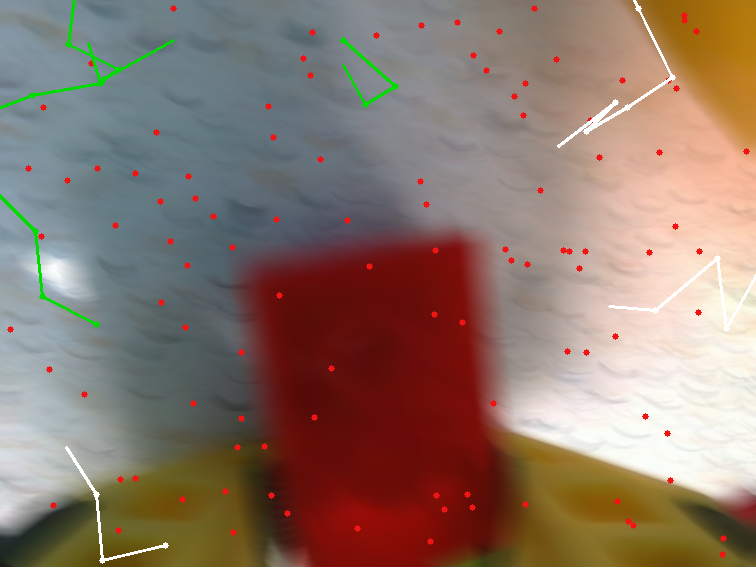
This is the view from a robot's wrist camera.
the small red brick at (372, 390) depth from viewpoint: 7 centimetres
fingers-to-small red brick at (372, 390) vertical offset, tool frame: Up: 3 centimetres
